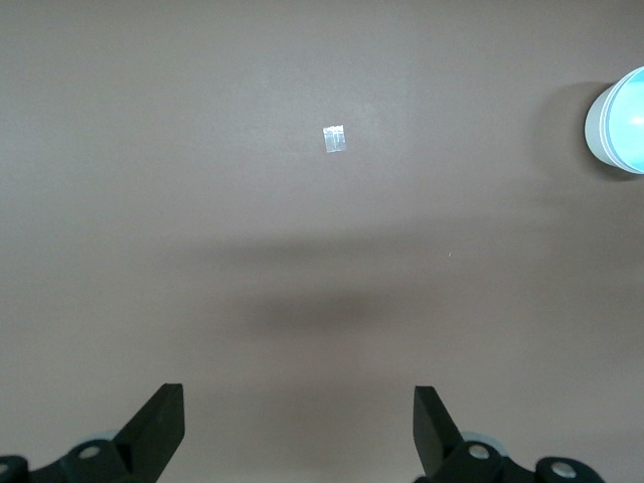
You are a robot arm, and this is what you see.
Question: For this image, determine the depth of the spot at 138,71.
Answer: About 464mm

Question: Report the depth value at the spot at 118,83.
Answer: About 466mm

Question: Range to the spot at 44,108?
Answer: About 471mm

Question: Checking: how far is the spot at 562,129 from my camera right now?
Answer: About 477mm

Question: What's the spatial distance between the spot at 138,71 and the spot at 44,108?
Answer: About 125mm

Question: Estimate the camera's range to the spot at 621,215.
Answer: About 496mm

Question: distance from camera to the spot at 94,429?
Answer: About 548mm

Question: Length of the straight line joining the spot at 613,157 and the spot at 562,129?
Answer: About 65mm

